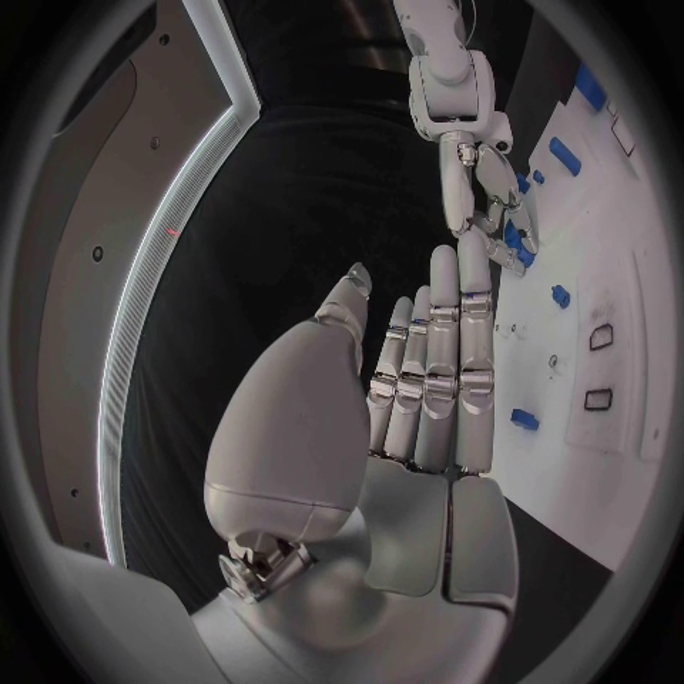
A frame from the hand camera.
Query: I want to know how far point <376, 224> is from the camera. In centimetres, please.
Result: It's roughly 64.0 cm from the lens.
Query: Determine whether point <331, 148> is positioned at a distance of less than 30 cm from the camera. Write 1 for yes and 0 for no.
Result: 0
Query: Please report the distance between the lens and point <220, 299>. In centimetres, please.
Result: It's about 68.8 cm away.
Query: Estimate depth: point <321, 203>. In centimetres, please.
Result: Roughly 68.8 cm from the viewpoint.
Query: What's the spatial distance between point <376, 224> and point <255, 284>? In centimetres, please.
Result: It's about 47.5 cm.
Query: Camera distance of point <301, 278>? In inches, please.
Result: Looks like 25.6 in.
